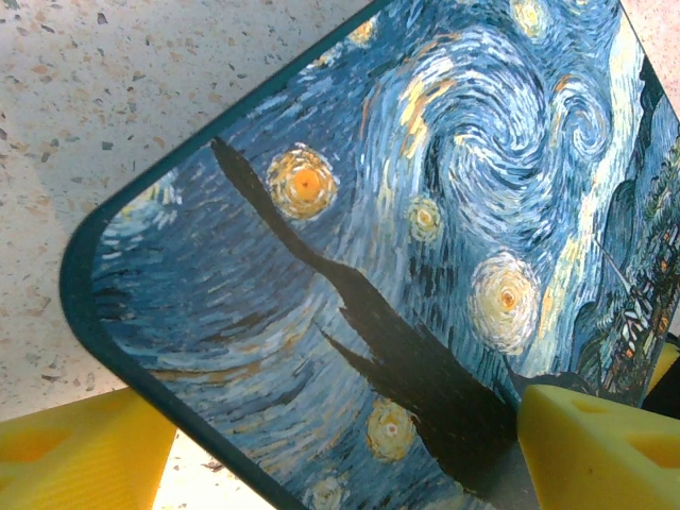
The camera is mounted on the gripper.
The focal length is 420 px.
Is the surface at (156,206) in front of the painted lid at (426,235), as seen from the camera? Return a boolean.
True
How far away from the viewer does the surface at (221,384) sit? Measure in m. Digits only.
0.063
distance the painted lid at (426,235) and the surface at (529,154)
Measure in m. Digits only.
0.040
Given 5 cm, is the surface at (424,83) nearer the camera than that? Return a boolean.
False
